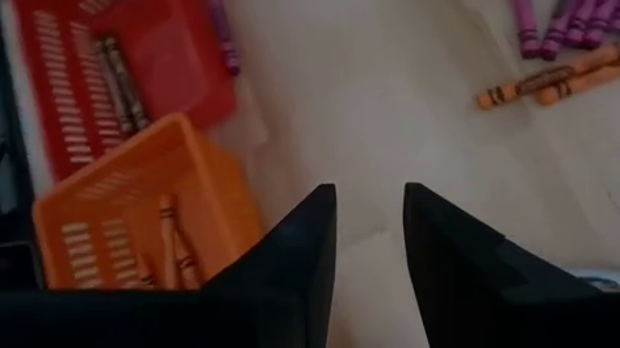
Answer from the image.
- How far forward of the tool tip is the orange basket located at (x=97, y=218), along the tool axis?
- Around 13.5 centimeters to go.
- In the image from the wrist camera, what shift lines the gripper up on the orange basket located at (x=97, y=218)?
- That's 15.7 centimeters left and 9.4 centimeters down.
